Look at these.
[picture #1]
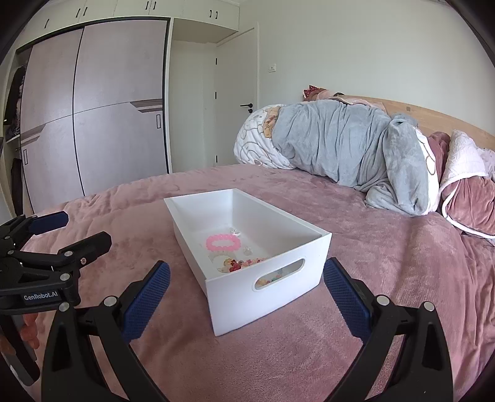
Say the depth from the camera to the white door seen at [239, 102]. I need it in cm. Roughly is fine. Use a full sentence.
Relative to the camera, the white door seen at [239, 102] sits at a depth of 207 centimeters.
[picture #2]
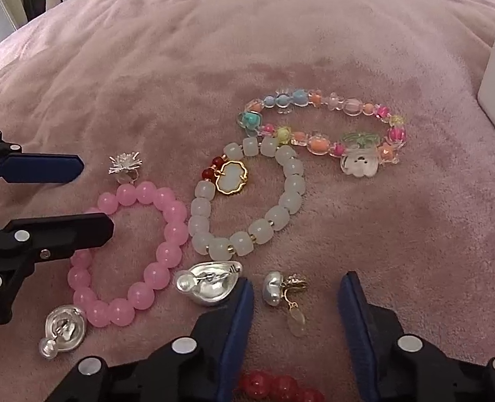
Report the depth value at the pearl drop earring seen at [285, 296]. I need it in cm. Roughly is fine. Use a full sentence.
Judging by eye, the pearl drop earring seen at [285, 296] is 12 centimeters from the camera.
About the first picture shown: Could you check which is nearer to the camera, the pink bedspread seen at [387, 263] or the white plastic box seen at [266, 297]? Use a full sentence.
Of the pink bedspread seen at [387, 263] and the white plastic box seen at [266, 297], the lower depth value goes to the white plastic box.
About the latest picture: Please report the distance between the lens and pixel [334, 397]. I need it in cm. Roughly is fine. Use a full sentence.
Along the camera's viewing axis, pixel [334, 397] is 9 centimeters out.
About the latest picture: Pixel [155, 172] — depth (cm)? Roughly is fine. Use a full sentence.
From the lens, pixel [155, 172] is about 17 centimeters away.
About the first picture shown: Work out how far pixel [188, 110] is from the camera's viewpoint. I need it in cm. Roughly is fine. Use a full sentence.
From the lens, pixel [188, 110] is about 225 centimeters away.
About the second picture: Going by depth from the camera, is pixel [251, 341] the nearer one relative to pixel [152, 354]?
No.
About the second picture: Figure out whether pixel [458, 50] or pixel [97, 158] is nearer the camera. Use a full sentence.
Comparing pixel [97, 158] with pixel [458, 50], the nearer to the camera is pixel [97, 158].
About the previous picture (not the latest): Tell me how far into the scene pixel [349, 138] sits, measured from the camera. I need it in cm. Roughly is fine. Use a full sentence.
Along the camera's viewing axis, pixel [349, 138] is 72 centimeters out.
